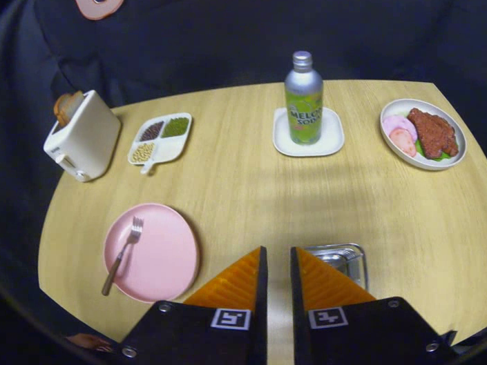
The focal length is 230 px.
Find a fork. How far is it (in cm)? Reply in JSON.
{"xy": [137, 220], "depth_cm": 35.2}
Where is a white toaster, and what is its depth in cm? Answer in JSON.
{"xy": [92, 139], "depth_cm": 40.9}
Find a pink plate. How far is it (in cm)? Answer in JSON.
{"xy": [156, 273], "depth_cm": 28.8}
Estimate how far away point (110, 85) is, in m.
0.72
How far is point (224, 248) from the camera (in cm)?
31.9
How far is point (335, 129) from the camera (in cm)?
45.4
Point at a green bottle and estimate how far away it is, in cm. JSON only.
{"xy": [303, 83], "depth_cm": 31.9}
